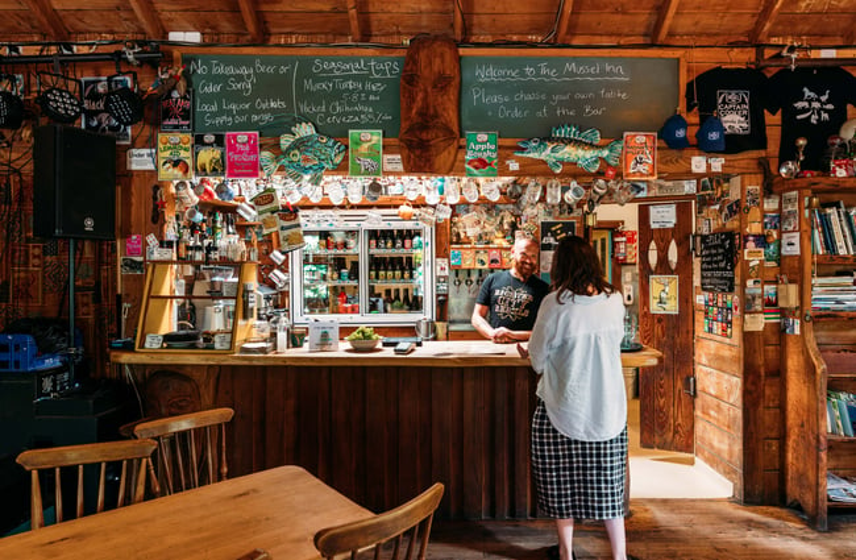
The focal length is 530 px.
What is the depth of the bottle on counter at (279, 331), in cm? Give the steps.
Opposite edges: (280, 310), (280, 352)
Real size ≈ 26.4 cm
Size in the image = 352 - 310 = 42 px
Depth = focal length · real size / size in the image = 530 · 26.4 / 42 = 333.1 cm
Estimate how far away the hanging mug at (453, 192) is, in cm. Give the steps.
Opposite edges: (451, 177), (452, 204)
Real size ≈ 23.8 cm
Size in the image = √((452 - 451)² + (204 - 177)²) = 27 px
Depth = focal length · real size / size in the image = 530 · 23.8 / 27 = 467.2 cm
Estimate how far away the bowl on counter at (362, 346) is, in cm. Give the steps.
Opposite edges: (348, 344), (380, 344)
Real size ≈ 20.3 cm
Size in the image = 380 - 348 = 32 px
Depth = focal length · real size / size in the image = 530 · 20.3 / 32 = 336.2 cm
